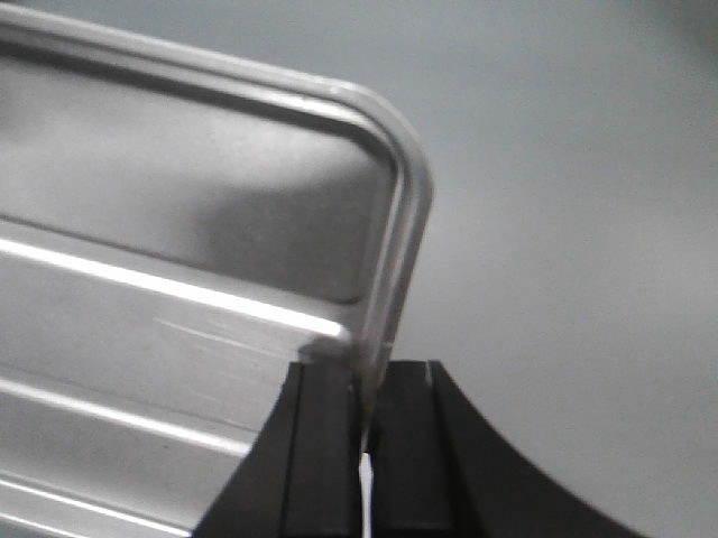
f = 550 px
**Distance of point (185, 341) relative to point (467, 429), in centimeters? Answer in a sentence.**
The distance is about 7.2 centimetres.

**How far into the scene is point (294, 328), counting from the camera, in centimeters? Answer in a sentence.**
Its depth is about 12.6 centimetres.

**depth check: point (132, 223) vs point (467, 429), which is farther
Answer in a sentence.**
Point (132, 223) is farther.

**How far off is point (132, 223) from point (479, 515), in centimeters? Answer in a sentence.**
My estimate is 9.5 centimetres.

